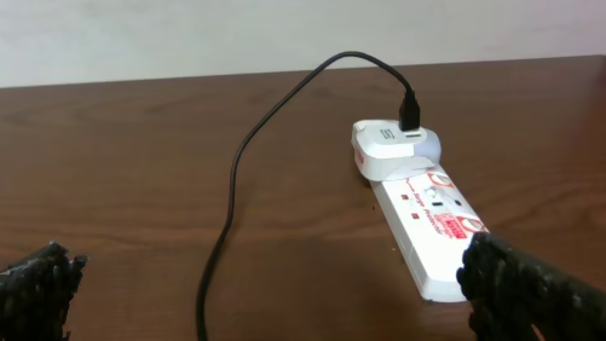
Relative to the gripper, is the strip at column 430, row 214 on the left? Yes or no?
no
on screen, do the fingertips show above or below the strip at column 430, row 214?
below
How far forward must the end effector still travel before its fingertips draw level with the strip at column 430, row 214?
around 175 mm
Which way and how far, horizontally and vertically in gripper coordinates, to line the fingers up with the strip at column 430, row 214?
right by 131 mm and down by 109 mm
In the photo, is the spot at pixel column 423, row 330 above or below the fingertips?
below
